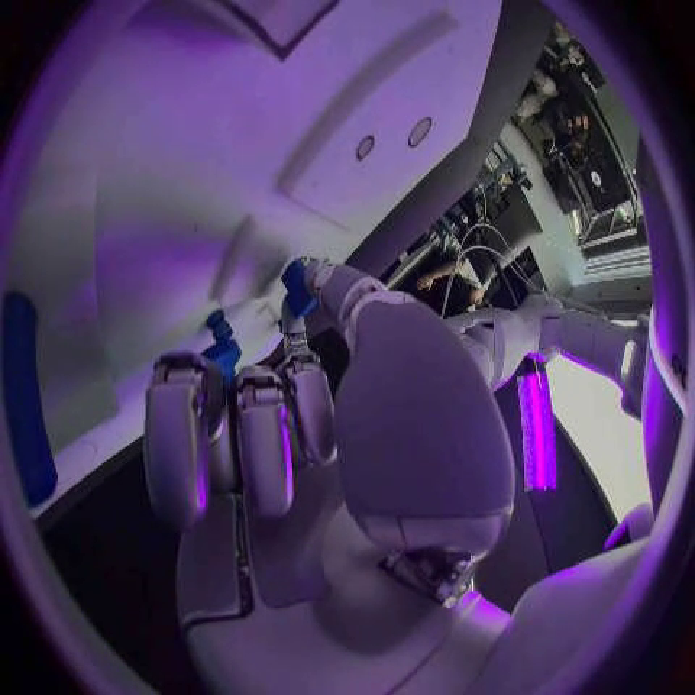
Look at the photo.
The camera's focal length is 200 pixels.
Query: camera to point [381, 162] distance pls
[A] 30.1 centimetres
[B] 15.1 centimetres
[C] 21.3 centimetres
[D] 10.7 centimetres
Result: D
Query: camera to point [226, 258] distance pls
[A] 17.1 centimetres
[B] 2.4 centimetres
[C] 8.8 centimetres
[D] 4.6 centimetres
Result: C
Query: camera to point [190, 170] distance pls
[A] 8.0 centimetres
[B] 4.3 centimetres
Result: B
